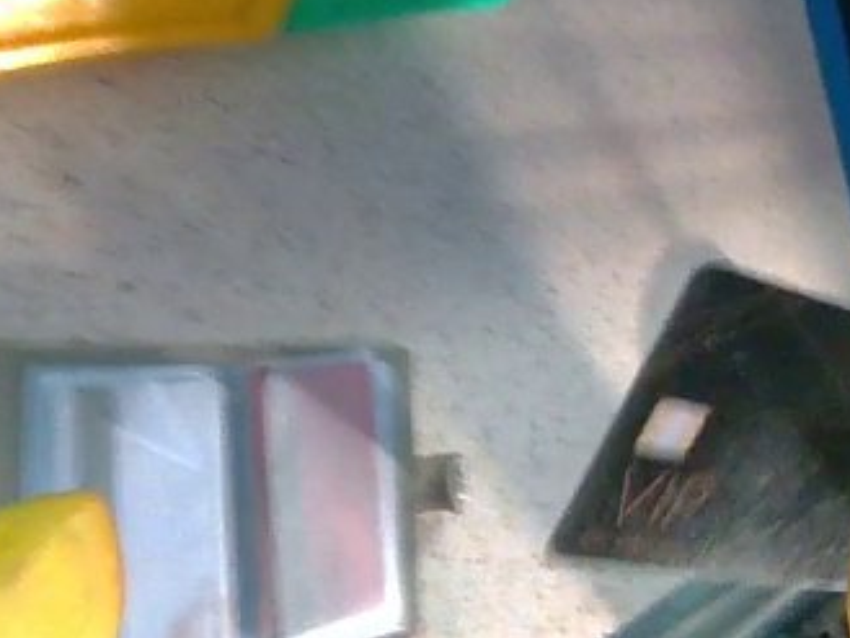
1. Which is the shorter reach from the fingertips, the dark card @ 778,430 or the red card @ 316,499? Format: JSON
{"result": "dark card"}
2. How far left/right must the TCP travel to sit in line with the card holder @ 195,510? (Unit: cm) Format: JSON Count left as positive.
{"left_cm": 8.7}
3. How far forward, along the gripper's axis, is the card holder from the tips of the jaws? (Unit: cm) Format: JSON
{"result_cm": 15.7}
